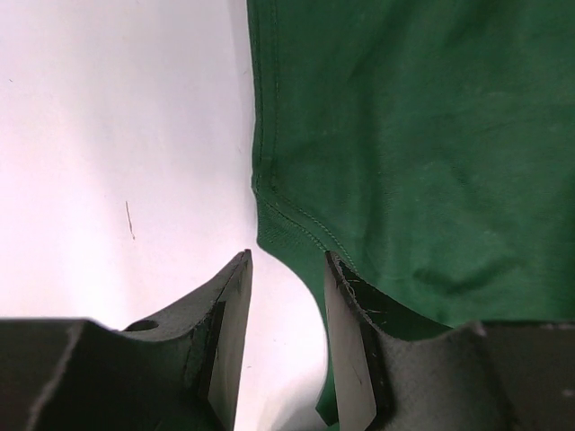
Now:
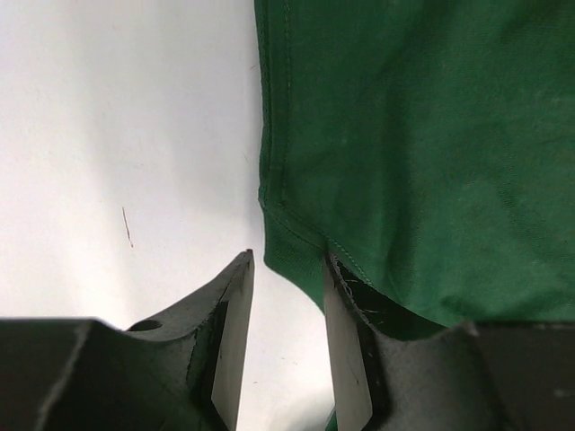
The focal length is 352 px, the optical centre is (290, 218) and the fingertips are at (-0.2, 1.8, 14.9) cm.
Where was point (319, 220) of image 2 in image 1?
[305, 203]
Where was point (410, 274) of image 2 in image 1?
[383, 245]
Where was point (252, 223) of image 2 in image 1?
[245, 207]
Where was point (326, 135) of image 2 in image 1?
[309, 128]
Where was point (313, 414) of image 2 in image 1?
[303, 393]
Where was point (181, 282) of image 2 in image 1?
[180, 271]
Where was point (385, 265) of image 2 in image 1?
[364, 241]
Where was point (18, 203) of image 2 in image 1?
[24, 202]
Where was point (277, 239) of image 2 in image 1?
[268, 221]
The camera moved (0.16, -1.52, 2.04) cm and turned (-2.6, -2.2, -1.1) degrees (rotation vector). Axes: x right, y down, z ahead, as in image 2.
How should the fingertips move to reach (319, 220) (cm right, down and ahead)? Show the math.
Same point in image 1: (305, 203)
Lens distortion: small
Without the rotation = (305, 203) rotated by (2.6, 2.2, 1.1) degrees = (319, 187)
Shift in y = 187 - 220 = -33 px
Pixels from centre = 187 - 218 = -31 px
Depth = (focal length · move down - pixels from centre · move ahead) / shift = (352 · (-1.52) - (-31) · 2.04) / (-33) = (-535.04 - (-63.24)) / (-33) = -471.8 / (-33) = 14.3 cm
Right of the camera = (x - centre x) · depth / focal length = (319 - 290) · 14.3 / 352 = 1.2 cm
Down from the camera = (y - centre y) · depth / focal length = (220 - 218) · 14.3 / 352 = 0.1 cm
Offset = (right, down, depth) - fingertips = (1.2, 0.1, 14.3) - (-0.2, 1.8, 14.9) = (1.4, -1.7, -0.6) cm
Would closing now pinch that exact spot? maybe
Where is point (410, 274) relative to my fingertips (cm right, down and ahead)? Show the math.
Same point in image 1: (383, 245)
Lens distortion: small
Without the rotation = (383, 245) rotated by (2.6, 2.2, 1.1) degrees = (397, 231)
Shift in y = 231 - 274 = -43 px
Pixels from centre = 231 - 218 = 13 px
Depth = (focal length · move down - pixels from centre · move ahead) / shift = (352 · (-1.52) - 13 · 2.04) / (-43) = (-535.04 - 26.52) / (-43) = -561.56 / (-43) = 13.1 cm
Right of the camera = (x - centre x) · depth / focal length = (410 - 290) · 13.1 / 352 = 4.5 cm
Down from the camera = (y - centre y) · depth / focal length = (274 - 218) · 13.1 / 352 = 2.1 cm
Offset = (right, down, depth) - fingertips = (4.5, 2.1, 13.1) - (-0.2, 1.8, 14.9) = (4.7, 0.3, -1.8) cm
Would closing now pinch that exact spot? maybe
